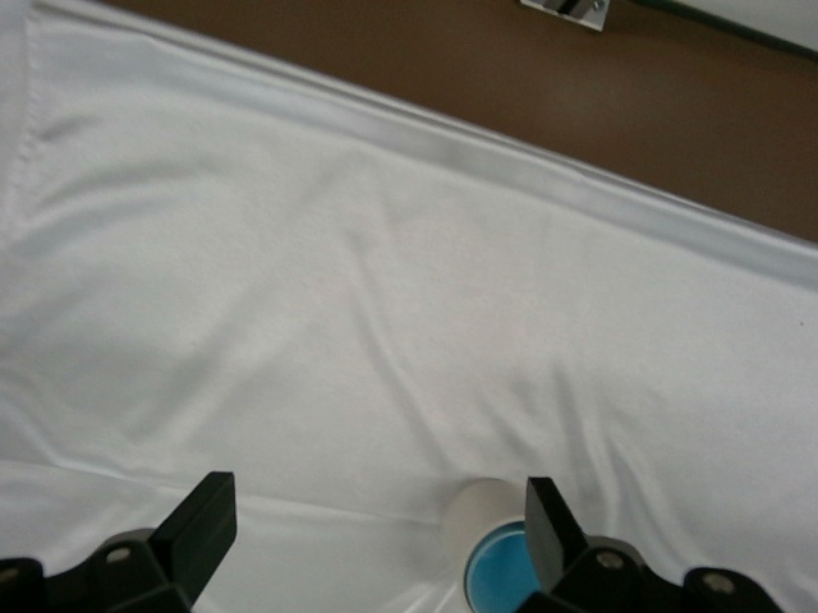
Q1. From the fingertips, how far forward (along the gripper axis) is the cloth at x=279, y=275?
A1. 25.7 centimetres ahead.

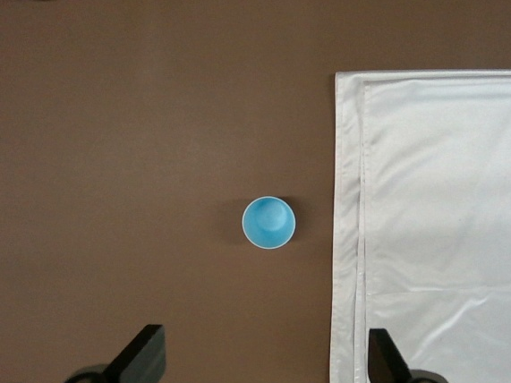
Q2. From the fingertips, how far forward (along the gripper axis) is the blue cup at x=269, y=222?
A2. 42.0 centimetres ahead.

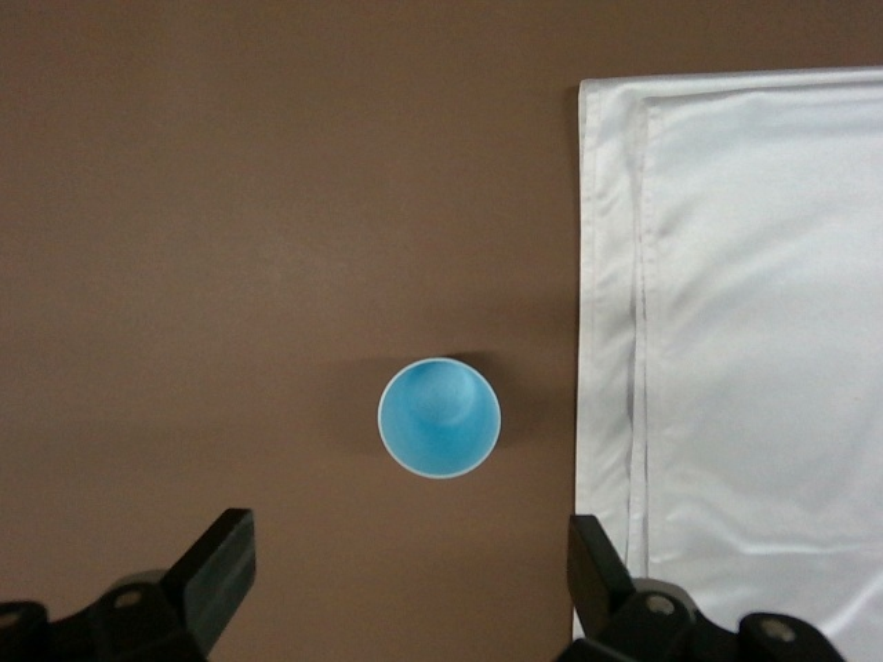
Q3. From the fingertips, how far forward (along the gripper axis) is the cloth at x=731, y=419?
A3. 24.7 centimetres ahead.

